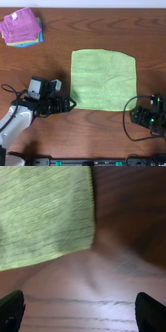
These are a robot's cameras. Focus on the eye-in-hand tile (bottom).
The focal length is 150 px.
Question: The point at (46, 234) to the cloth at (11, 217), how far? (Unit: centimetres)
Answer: 4.9 centimetres

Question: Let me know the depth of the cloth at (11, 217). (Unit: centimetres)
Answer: 16.1 centimetres

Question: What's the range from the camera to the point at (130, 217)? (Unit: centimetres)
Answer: 12.2 centimetres

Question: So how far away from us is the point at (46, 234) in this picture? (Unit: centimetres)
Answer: 14.7 centimetres

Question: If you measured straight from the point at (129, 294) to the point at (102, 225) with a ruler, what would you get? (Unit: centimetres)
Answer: 6.5 centimetres

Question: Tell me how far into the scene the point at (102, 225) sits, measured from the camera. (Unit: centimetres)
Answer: 13.1 centimetres

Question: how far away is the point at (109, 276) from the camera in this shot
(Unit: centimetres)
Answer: 13.6 centimetres

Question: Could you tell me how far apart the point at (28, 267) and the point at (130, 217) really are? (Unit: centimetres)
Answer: 11.9 centimetres

